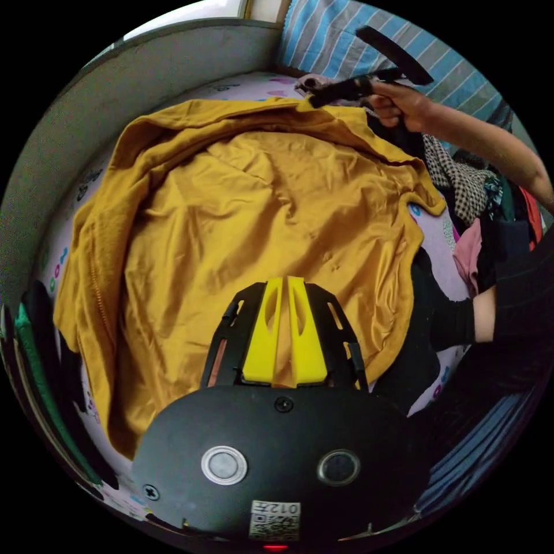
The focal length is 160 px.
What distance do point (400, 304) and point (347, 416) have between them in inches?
8.95

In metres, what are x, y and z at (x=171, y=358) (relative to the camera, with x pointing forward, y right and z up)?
(0.184, -0.152, -0.106)

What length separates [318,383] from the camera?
0.060m

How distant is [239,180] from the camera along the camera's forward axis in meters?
0.221

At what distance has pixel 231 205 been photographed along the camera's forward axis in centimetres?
21.5

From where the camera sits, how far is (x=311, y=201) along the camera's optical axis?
9.14 inches

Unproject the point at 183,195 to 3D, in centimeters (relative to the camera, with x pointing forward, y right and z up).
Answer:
(21.3, -15.4, 14.0)

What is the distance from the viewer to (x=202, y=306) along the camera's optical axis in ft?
0.644

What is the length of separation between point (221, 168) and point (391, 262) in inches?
12.79

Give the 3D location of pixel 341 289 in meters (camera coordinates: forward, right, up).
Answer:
(0.210, 0.085, -0.009)

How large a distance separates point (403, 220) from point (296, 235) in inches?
9.17

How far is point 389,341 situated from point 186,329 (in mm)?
291

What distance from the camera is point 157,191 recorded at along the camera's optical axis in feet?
0.723

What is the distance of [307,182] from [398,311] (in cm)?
25.4

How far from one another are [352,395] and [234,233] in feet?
0.697

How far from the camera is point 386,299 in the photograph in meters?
0.212

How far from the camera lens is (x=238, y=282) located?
0.200 meters

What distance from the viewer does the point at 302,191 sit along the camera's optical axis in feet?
0.775
